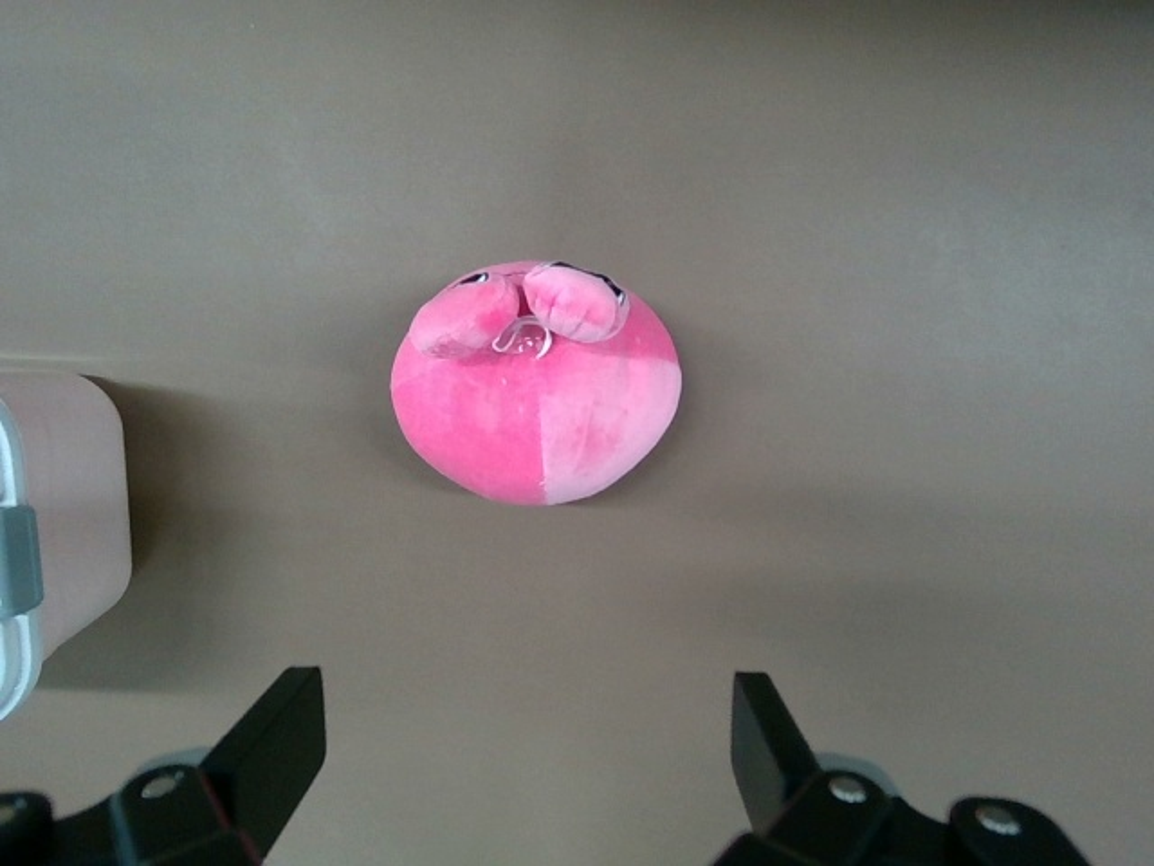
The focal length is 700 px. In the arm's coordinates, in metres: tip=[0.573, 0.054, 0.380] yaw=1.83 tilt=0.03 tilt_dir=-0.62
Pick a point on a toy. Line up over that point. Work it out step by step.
Toy: pixel (538, 374)
Going straight down, the gripper lands at: (569, 474)
Gap right in the image ≈ -0.017 m
Gap up in the image ≈ 0.062 m
Image right, in the arm's axes = (cos(yaw), sin(yaw)) = (cos(1.83), sin(1.83)) = (-0.256, 0.967)
Image up, in the arm's axes = (-sin(yaw), cos(yaw)) = (-0.967, -0.256)
Move = gap right × image right + gap up × image up = -0.017 × (-0.256, 0.967) + 0.062 × (-0.967, -0.256) = (-0.056, -0.032) m
Target = tip + move = (0.573, 0.054) + (-0.056, -0.032) = (0.517, 0.022) m
Distance to move = √((-0.056)² + (-0.032)²) = 0.064 m
Lined up before the move (within 0.02 m)? 0.064 ≥ 0.02, so no
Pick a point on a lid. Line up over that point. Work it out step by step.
Lid: pixel (22, 587)
Going straight down, the gripper lands at: (569, 474)
Gap right in the image ≈ -0.319 m
Gap up in the image ≈ -0.056 m
Image right, in the arm's axes = (cos(yaw), sin(yaw)) = (cos(1.83), sin(1.83)) = (-0.256, 0.967)
Image up, in the arm's axes = (-sin(yaw), cos(yaw)) = (-0.967, -0.256)
Move = gap right × image right + gap up × image up = -0.319 × (-0.256, 0.967) + (-0.056) × (-0.967, -0.256) = (0.136, -0.294) m
Target = tip + move = (0.573, 0.054) + (0.136, -0.294) = (0.709, -0.240) m
Distance to move = √(0.136² + (-0.294)²) = 0.324 m
Lined up before the move (within 0.02 m)? 0.324 ≥ 0.02, so no
